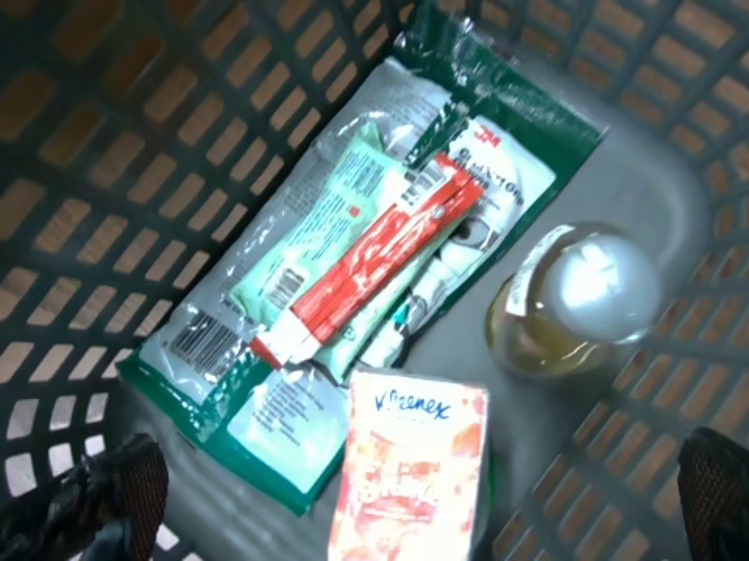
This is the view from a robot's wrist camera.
Suppose the photo fades out column by column, beginning on the right. Is the grey plastic shopping basket @ (125, 114) gone before the middle of the picture?
no
If the grey plastic shopping basket @ (125, 114) were pushed directly toward the centre of the photo, which way would it move in the image, left or right?
right
